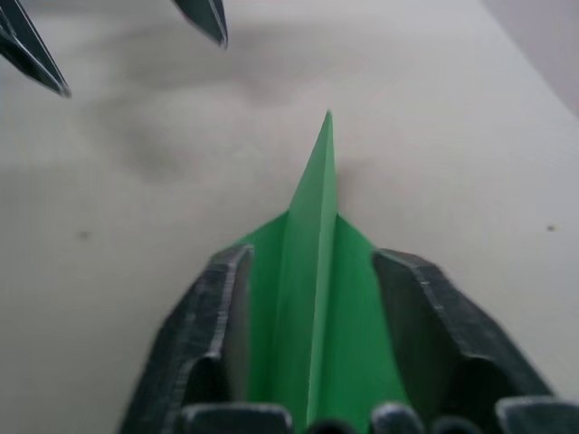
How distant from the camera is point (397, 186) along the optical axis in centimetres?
17.1

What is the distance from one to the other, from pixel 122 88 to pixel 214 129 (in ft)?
0.186

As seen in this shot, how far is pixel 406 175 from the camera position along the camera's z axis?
175mm

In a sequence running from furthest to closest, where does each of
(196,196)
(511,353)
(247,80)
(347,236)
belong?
(247,80)
(196,196)
(347,236)
(511,353)

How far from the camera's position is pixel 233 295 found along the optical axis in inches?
2.78

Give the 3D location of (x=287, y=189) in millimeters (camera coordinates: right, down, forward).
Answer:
(-1, -12, 166)

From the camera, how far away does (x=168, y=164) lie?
0.167m

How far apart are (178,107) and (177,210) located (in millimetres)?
62

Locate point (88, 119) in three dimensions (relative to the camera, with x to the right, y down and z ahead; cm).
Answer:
(-10.1, -4.7, 17.5)

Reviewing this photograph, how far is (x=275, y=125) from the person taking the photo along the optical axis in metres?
0.184

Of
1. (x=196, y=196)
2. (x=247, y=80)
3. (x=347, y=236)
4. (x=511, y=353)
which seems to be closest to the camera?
(x=511, y=353)

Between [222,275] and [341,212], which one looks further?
[341,212]

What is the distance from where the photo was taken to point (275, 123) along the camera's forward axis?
7.27 inches

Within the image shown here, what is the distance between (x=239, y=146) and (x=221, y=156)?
11 millimetres

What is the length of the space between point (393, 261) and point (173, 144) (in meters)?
0.128

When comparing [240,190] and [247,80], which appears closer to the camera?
[240,190]

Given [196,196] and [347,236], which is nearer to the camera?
[347,236]

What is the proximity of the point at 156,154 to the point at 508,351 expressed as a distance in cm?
15.8

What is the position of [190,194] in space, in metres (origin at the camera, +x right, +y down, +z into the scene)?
(-0.045, -0.009, 0.161)

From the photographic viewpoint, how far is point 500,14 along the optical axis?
25.2cm

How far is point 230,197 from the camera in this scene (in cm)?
16.2

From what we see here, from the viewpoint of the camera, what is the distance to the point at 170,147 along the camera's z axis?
0.564 ft

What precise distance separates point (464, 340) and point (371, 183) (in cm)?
11.6
